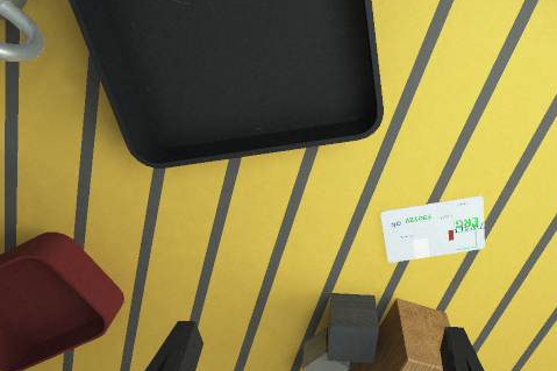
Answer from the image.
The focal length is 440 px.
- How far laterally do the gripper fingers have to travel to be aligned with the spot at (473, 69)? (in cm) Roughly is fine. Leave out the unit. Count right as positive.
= 9
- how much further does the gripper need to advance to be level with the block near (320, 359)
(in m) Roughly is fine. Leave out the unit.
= 0.13
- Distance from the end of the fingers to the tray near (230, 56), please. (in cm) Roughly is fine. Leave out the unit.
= 23
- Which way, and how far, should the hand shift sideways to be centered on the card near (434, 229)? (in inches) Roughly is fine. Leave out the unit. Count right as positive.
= 3
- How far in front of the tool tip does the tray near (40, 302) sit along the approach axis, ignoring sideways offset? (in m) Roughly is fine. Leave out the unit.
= 0.16
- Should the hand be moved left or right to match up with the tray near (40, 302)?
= left
